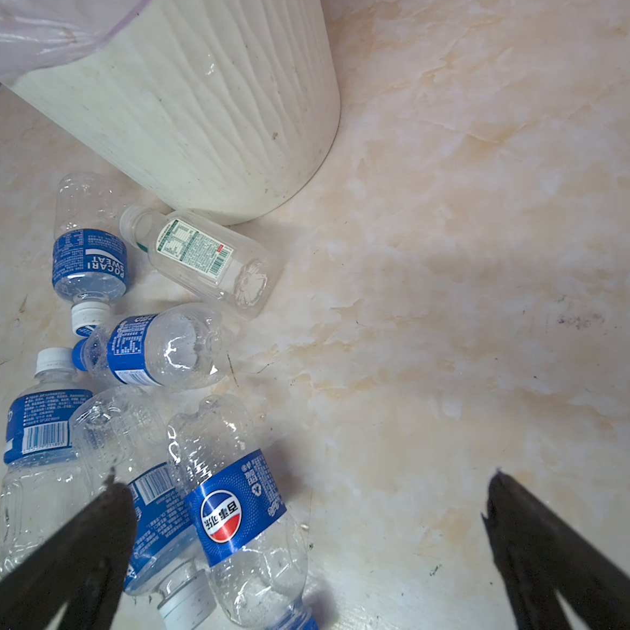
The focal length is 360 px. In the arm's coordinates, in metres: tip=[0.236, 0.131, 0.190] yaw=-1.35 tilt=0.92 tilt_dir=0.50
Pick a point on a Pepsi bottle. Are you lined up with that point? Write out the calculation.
Pepsi bottle: pixel (239, 510)
Where the gripper would land if lowered straight down: (392, 472)
Error right in the image ≈ -0.086 m
Error up in the image ≈ -0.019 m
Image right, in the arm's axes = (cos(yaw), sin(yaw)) = (cos(-1.35), sin(-1.35)) = (0.219, -0.976)
Image up, in the arm's axes = (-sin(yaw), cos(yaw)) = (0.976, 0.219)
Move = error right × image right + error up × image up = -0.086 × (0.219, -0.976) + (-0.019) × (0.976, 0.219) = (-0.037, 0.080) m
New position = tip + move = (0.236, 0.131) + (-0.037, 0.080) = (0.199, 0.211) m
Distance to move = √((-0.037)² + 0.080²) = 0.088 m
Lined up (within 0.02 m)? 0.088 ≥ 0.02, so no
